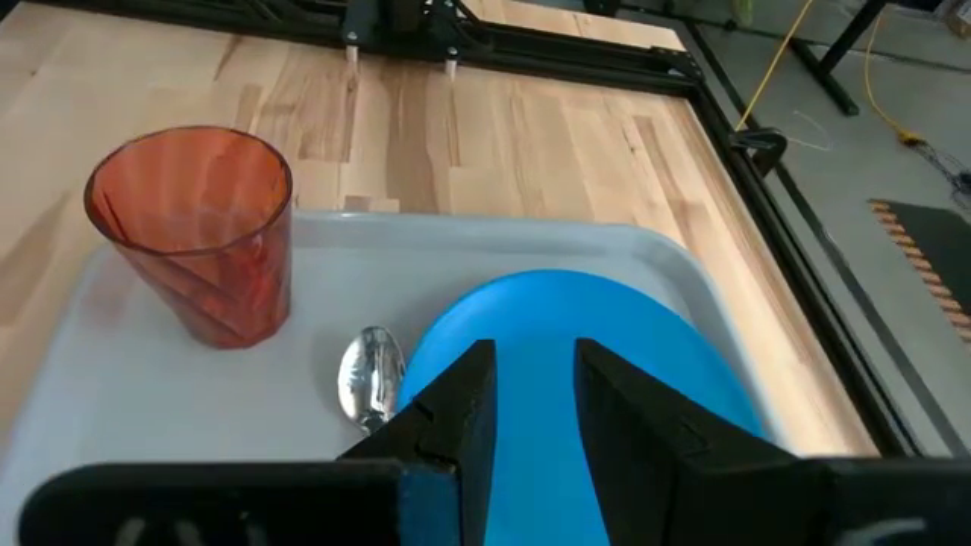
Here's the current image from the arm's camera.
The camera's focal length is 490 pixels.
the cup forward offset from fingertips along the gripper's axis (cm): 17.6
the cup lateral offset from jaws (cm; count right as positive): -18.5
